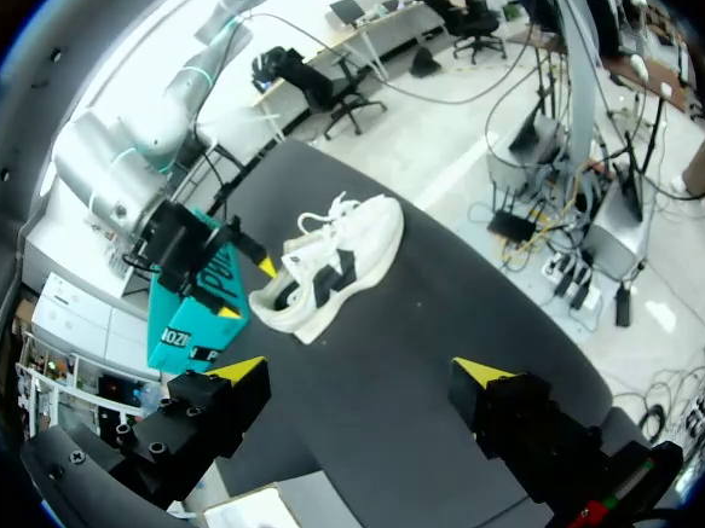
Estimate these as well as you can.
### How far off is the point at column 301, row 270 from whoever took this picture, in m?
Approximately 0.359 meters.

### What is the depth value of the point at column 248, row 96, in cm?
Approximately 238.9 centimeters.

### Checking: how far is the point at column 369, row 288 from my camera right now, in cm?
Approximately 40.9 centimeters.

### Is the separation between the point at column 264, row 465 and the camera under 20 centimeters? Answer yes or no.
No.

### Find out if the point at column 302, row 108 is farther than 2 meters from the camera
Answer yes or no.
Yes.

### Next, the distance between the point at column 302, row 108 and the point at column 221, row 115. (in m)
Approximately 1.066 meters.

